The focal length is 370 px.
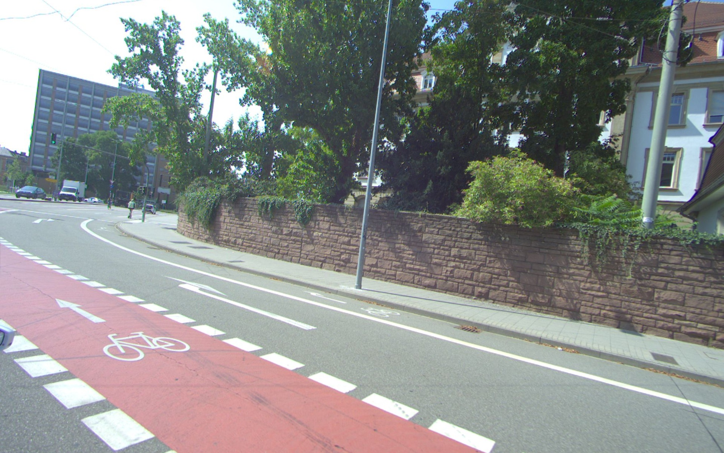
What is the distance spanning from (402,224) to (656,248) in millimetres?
6739

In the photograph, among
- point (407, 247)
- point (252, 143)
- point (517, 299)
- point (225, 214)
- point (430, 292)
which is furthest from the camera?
point (252, 143)

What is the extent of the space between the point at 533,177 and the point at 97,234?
1859 cm

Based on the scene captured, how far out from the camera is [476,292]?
11.0 metres

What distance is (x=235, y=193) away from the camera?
1708cm

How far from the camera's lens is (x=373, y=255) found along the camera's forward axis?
42.7ft

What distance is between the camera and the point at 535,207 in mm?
10191

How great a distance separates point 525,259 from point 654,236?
115 inches

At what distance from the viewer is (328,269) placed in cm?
1387

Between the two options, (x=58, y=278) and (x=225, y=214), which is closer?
(x=58, y=278)

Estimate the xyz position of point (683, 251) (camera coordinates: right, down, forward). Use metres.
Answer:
(7.37, 0.34, 8.57)

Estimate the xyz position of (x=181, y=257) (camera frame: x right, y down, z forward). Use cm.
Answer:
(-658, 72, 1345)

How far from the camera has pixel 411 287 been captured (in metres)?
11.8

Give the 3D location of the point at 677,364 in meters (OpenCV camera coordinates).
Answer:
(5.41, 2.12, 6.43)

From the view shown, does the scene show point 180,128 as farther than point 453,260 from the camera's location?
Yes

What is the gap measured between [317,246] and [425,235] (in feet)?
14.8

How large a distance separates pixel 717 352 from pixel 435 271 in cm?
661

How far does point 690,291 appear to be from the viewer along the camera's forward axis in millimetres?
8486

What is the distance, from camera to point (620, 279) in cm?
921

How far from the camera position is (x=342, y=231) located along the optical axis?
13.7 metres

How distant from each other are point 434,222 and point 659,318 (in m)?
6.08

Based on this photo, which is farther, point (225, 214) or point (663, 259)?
point (225, 214)

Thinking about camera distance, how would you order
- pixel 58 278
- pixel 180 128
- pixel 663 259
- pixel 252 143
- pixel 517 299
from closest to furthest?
pixel 58 278, pixel 663 259, pixel 517 299, pixel 180 128, pixel 252 143
